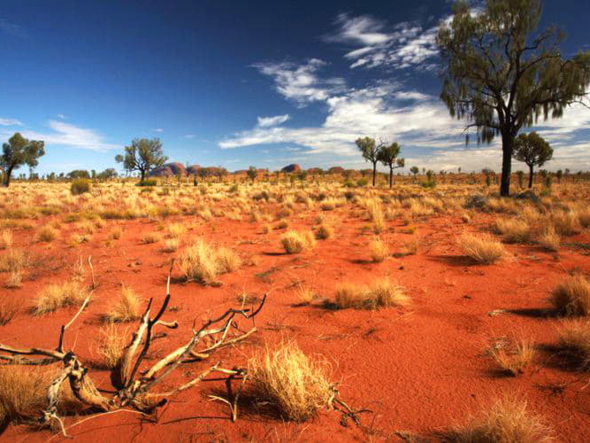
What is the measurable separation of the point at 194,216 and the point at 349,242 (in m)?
9.76

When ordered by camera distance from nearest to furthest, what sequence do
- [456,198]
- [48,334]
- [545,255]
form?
[48,334] < [545,255] < [456,198]

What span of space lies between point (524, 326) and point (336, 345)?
94.1 inches

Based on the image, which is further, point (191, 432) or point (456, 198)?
point (456, 198)

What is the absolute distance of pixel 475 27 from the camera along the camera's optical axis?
15697mm

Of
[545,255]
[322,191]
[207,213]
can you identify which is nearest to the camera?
[545,255]

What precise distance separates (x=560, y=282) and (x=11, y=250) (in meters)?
11.8

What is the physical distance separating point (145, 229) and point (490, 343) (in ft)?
42.6

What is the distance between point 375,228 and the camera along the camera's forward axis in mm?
11015

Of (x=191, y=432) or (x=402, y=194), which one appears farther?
(x=402, y=194)

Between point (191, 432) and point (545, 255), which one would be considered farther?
point (545, 255)

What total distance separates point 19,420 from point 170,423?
4.19 feet

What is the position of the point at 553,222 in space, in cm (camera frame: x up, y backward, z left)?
(-5, -931, -820)

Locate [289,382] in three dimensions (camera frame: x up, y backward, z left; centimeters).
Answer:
(-132, -260, 3)

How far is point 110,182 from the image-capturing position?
217 ft

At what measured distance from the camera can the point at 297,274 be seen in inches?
270

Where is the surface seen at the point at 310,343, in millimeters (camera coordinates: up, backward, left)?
(-1487, -3842, -201)

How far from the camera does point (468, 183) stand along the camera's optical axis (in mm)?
51244

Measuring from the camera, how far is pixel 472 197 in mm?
17521

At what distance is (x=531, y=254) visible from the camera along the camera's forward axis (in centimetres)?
699

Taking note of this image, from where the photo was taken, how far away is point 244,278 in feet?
22.1

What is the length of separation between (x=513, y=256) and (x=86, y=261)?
1051 centimetres

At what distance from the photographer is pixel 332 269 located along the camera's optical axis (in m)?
7.07
